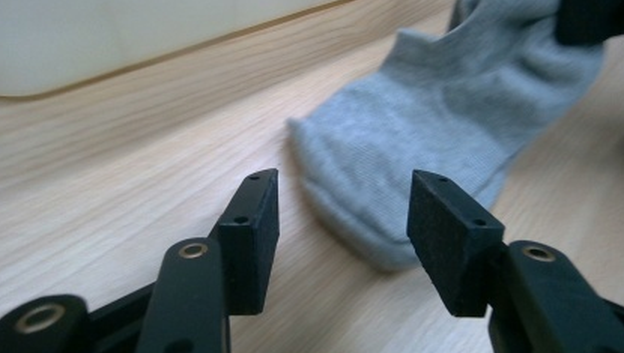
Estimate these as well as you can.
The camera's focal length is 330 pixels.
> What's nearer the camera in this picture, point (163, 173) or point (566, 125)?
point (163, 173)
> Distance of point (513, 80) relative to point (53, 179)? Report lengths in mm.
188mm
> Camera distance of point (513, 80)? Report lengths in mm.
143mm
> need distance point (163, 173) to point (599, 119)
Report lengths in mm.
261mm
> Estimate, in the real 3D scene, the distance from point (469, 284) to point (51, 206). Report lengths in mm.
129mm
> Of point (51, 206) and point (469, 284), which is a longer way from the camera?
point (51, 206)
